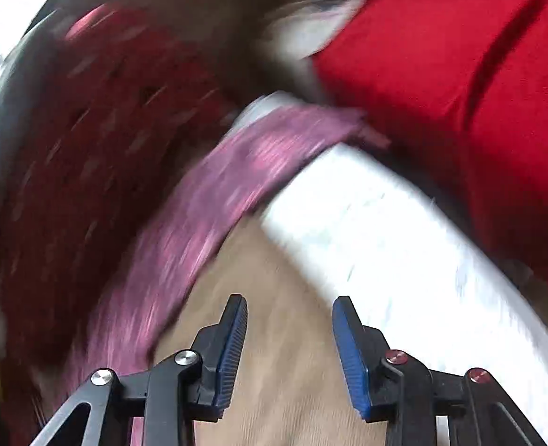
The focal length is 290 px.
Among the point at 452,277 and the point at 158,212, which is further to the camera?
the point at 158,212

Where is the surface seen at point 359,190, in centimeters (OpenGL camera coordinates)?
(6.3, 2.4, -20.6)

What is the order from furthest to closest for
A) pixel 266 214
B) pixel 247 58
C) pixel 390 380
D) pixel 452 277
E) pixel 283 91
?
pixel 247 58, pixel 283 91, pixel 266 214, pixel 452 277, pixel 390 380

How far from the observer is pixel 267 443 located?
140mm

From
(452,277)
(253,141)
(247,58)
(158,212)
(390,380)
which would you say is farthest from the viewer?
(247,58)

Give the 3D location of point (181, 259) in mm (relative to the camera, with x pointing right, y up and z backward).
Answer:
(-94, -37, -279)

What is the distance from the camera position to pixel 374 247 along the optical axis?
17.2 cm

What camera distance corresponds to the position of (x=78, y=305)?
0.553 meters

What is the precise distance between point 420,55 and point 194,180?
284mm

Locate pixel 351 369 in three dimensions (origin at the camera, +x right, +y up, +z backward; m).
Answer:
(0.024, -0.046, -0.080)

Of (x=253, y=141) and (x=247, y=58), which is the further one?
(x=247, y=58)

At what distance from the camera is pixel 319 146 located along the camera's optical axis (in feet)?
0.856

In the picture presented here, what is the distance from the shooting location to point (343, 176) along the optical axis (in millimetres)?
223

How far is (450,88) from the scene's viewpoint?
19.3cm

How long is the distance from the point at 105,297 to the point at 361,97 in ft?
1.582

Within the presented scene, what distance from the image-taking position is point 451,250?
0.146 metres

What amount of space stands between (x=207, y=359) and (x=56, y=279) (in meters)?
0.632

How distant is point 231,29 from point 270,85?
0.197 m

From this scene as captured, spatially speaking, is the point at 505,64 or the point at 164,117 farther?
the point at 164,117

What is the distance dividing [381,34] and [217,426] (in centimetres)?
42.1

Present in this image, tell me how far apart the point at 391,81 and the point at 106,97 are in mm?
405

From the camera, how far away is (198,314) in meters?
0.231

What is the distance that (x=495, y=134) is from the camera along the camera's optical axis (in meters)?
0.165
